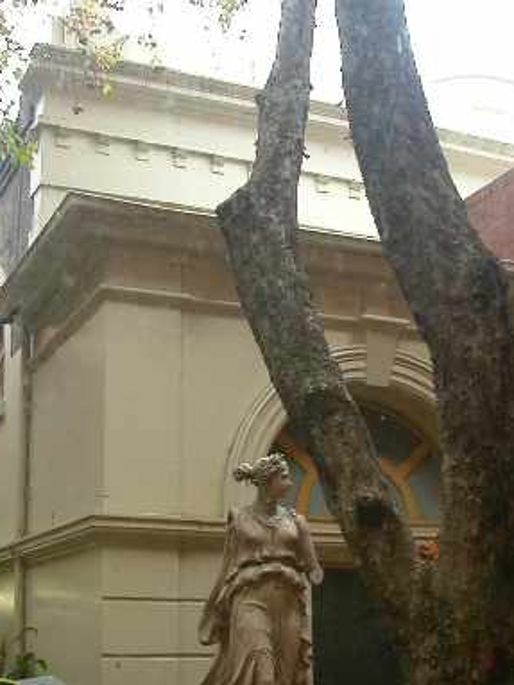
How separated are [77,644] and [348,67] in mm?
6088

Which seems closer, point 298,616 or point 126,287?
point 298,616

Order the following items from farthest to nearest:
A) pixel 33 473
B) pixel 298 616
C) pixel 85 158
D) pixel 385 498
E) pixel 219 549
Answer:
pixel 85 158 > pixel 33 473 > pixel 219 549 > pixel 298 616 > pixel 385 498

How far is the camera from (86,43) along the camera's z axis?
12.9m

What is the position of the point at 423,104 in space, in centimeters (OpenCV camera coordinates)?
(63, -90, 450)

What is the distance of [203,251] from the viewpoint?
31.7ft

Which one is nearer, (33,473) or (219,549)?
(219,549)

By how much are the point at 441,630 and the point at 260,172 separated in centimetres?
269

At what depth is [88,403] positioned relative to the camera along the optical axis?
9640 mm

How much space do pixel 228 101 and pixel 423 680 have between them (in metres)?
11.4

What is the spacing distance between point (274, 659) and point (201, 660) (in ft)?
6.70

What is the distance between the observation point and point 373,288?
1037cm

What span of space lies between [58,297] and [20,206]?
3603 millimetres

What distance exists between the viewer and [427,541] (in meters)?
10.6

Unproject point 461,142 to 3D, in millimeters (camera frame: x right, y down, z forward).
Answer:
(2728, -2677, 15837)

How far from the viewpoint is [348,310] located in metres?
10.3

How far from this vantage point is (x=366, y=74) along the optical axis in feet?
14.9

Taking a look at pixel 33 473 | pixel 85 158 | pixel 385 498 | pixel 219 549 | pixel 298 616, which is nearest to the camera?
pixel 385 498

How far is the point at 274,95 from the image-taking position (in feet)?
21.5

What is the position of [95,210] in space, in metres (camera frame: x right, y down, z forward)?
(-1.27, -1.05, 9.29)

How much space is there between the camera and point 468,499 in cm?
380

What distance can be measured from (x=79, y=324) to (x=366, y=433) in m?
6.11
